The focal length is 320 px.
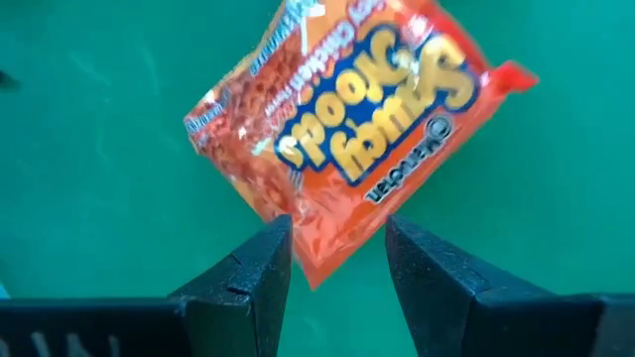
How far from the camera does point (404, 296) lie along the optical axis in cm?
9.0

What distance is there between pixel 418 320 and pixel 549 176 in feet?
0.403

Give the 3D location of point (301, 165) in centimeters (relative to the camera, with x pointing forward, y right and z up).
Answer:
(14.9, -0.7, 0.6)

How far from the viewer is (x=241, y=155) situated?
0.156m

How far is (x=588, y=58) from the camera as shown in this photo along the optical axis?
0.152m

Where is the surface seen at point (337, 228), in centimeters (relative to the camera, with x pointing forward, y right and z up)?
(15.0, 1.0, -2.3)

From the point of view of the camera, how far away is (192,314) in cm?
3.7

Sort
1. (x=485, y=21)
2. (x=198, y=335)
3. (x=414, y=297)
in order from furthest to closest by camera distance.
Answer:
(x=485, y=21) → (x=414, y=297) → (x=198, y=335)

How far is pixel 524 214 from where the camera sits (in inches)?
6.35

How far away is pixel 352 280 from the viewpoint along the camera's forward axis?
18.4cm

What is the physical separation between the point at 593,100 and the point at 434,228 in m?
0.096

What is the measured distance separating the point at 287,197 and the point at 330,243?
30 millimetres

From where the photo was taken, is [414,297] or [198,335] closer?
[198,335]

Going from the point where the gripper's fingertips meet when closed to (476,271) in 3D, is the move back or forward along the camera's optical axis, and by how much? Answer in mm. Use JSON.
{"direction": "back", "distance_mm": 42}

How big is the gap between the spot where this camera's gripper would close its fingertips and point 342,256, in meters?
0.047

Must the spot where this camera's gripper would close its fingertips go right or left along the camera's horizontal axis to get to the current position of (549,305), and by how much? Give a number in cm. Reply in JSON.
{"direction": "right", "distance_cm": 2.1}

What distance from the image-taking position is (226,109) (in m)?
0.160

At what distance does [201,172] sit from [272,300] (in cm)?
15.0

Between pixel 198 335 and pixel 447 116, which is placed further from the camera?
pixel 447 116

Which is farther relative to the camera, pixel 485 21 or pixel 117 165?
pixel 117 165

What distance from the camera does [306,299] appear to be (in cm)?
19.2

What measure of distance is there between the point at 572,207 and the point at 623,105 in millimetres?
52

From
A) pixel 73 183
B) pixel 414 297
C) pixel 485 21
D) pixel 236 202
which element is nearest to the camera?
pixel 414 297

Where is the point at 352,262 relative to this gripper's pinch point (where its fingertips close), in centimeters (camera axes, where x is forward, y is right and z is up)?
(7.5, 1.1, -2.9)

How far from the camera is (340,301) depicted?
187mm

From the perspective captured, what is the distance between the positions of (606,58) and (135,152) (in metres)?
0.272

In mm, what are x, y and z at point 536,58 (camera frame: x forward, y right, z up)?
(158, 109, 59)
